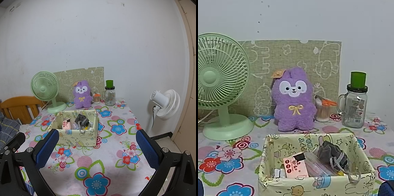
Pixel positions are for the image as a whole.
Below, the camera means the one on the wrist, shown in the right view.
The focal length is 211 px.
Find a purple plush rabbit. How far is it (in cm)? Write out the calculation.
Position in the image: (295, 100)
Edge pixels: (274, 101), (313, 97)
Size in the image = sqrt((313 - 274)**2 + (101 - 97)**2) = 39 px
True size ~ 12.9 cm
Depth = focal length * true size / size in the image = 211 * 12.9 / 39 = 69.8 cm
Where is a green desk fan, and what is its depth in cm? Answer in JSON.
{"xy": [214, 84], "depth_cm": 51.7}
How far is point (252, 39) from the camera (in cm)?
69.6
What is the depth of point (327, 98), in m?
0.803
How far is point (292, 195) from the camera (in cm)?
32.5
